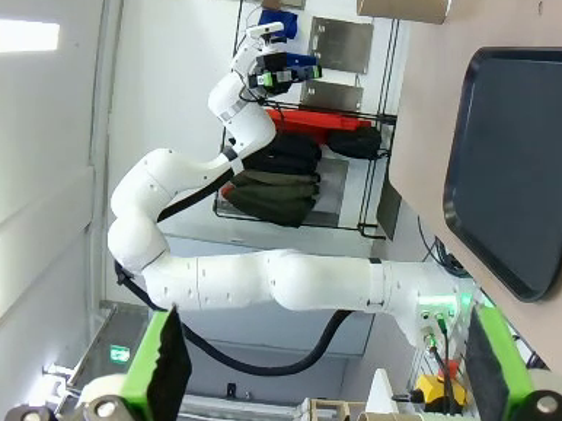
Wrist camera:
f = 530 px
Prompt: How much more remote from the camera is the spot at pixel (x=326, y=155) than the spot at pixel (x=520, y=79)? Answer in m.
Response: Roughly 3.87 m

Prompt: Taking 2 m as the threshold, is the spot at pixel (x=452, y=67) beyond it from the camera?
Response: Nope

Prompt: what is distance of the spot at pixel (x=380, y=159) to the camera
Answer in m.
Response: Roughly 4.39 m

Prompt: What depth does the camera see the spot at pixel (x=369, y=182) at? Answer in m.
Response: Roughly 4.48 m

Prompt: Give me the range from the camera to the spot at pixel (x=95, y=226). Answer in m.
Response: Roughly 4.65 m

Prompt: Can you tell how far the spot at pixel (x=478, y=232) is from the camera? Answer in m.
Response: Roughly 0.67 m

